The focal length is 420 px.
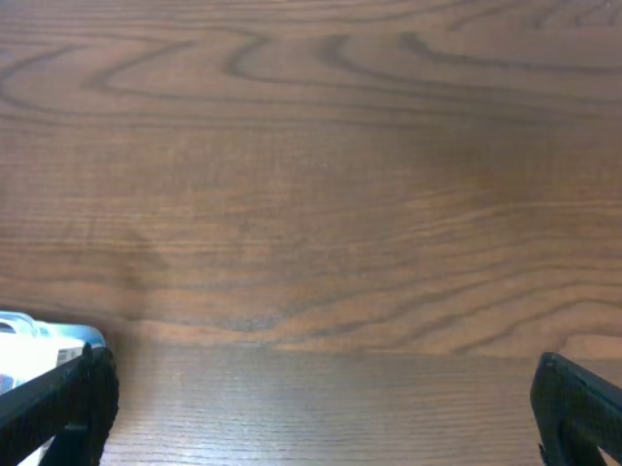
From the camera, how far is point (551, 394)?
3.43 inches

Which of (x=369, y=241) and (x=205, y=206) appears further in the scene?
(x=205, y=206)

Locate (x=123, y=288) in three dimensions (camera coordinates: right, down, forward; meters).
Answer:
(-0.160, 0.047, 0.363)

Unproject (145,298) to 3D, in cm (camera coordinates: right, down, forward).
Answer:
(-13.9, 5.5, 35.9)

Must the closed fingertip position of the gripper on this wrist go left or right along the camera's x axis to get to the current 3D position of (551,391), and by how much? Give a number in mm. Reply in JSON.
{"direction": "right", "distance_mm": 48}

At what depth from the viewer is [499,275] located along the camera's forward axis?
32.8cm

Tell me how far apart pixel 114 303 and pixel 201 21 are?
28.0 centimetres

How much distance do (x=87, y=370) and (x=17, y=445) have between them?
0.062 feet

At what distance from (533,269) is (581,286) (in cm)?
3.8

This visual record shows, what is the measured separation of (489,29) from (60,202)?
42.3 cm

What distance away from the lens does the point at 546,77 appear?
1.183ft

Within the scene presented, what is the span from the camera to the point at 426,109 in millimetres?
367

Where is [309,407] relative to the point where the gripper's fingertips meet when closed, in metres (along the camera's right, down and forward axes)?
(-0.004, 0.100, 0.229)

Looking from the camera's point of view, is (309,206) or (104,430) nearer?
(104,430)

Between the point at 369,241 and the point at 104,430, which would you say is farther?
the point at 369,241

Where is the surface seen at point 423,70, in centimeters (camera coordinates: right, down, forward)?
(10.2, -14.7, 37.5)

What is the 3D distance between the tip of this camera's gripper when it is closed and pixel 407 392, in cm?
25.0

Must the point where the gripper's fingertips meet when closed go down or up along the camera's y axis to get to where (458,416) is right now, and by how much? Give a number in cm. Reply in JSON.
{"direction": "down", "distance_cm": 10.2}

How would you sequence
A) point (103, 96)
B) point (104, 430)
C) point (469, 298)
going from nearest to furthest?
1. point (104, 430)
2. point (469, 298)
3. point (103, 96)

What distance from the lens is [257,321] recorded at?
1.126ft

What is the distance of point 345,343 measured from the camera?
0.331 metres

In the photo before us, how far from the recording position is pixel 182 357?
344 mm

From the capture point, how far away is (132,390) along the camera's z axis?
0.343 m

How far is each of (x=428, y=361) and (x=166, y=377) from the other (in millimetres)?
209

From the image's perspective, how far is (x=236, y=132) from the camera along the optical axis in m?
0.383

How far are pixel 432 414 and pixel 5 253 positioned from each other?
390 mm

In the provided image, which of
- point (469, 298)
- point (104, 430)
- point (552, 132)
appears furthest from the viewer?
point (552, 132)
